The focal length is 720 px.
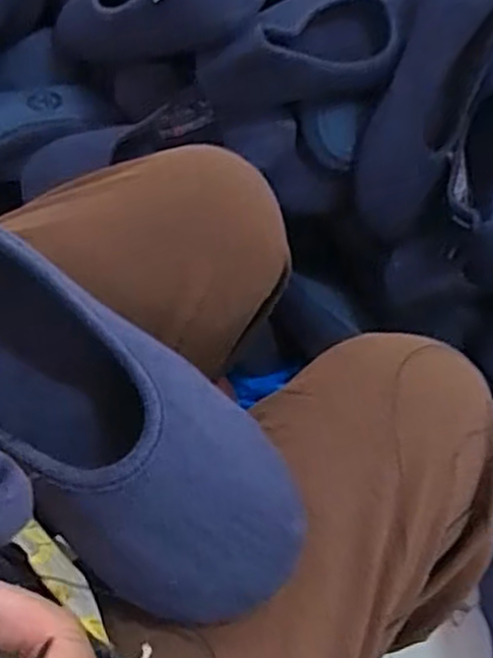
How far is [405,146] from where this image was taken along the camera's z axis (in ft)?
2.342

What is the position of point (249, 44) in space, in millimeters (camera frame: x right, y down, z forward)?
(-2, -229, 622)

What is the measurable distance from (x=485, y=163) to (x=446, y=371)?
0.393 meters

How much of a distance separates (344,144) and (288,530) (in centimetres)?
49.0

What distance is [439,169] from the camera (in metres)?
0.715

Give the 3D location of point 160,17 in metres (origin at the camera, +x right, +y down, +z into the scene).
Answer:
(-0.077, -0.259, 0.634)

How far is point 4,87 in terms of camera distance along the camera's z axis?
2.424 ft

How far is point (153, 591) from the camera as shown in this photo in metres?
0.289

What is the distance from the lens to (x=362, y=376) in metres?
0.363

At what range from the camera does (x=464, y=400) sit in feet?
1.180

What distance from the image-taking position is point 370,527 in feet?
1.060

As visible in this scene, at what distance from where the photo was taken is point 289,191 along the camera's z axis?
72.5 cm

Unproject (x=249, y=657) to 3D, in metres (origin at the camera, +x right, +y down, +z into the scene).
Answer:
(0.001, 0.140, 0.298)

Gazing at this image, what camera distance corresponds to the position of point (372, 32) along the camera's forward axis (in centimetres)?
69.8
